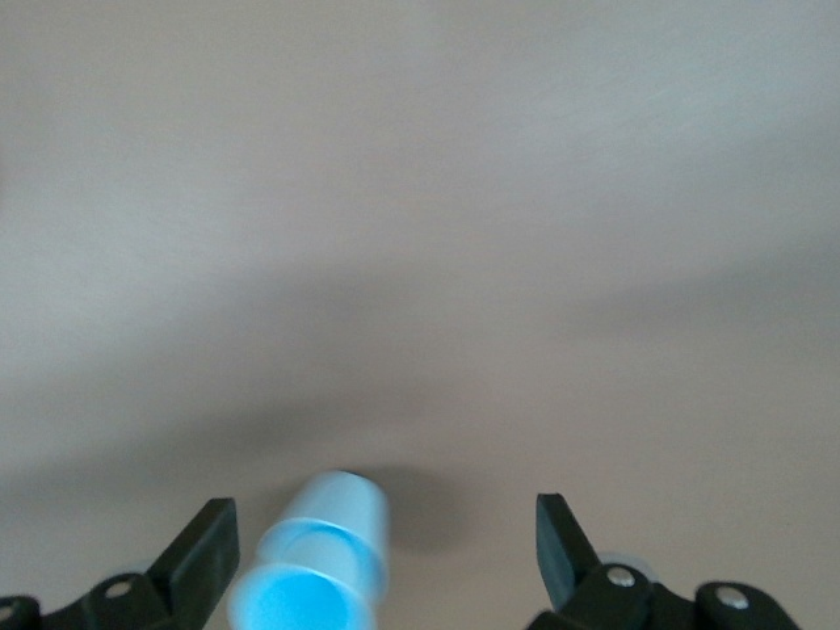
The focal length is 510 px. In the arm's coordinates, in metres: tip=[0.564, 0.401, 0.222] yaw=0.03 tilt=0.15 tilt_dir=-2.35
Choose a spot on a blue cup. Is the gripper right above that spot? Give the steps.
Blue cup: at (319, 574)
Spot straight below the gripper: (437, 333)
Offset right in the picture ~ -0.055 m
Offset up in the picture ~ -0.101 m
Picture right, in the arm's axes = (cos(yaw), sin(yaw)) = (cos(0.03), sin(0.03)) = (1.000, 0.030)
Picture up, in the arm's axes = (-sin(yaw), cos(yaw)) = (-0.030, 1.000)
Move = offset right * picture right + offset up * picture up = -0.055 * (1.000, 0.030) + (-0.101) * (-0.030, 1.000) = (-0.052, -0.103) m
Target = tip + move = (0.564, 0.401) + (-0.052, -0.103) = (0.512, 0.298) m
Length of the move = sqrt((-0.052)**2 + (-0.103)**2) = 0.115 m
Lined up (within 0.02 m)? 0.115 >= 0.02, so no
